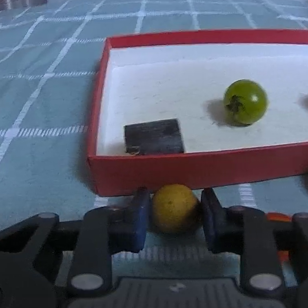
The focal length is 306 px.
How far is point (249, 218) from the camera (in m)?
0.095
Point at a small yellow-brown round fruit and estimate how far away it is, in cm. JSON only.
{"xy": [175, 209], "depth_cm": 14.6}
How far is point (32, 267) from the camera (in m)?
0.061
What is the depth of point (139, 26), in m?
0.439
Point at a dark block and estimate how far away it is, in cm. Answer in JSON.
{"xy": [154, 136], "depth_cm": 17.1}
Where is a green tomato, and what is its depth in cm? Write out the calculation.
Position in the image: (245, 101)
Edges: (240, 79), (251, 124)
Apparent size = sqrt((251 - 240)**2 + (124 - 79)**2) = 46 px
Actual size ~ 3.4 cm
Distance = focal length * actual size / apparent size = 306 * 3.4 / 46 = 22.6 cm
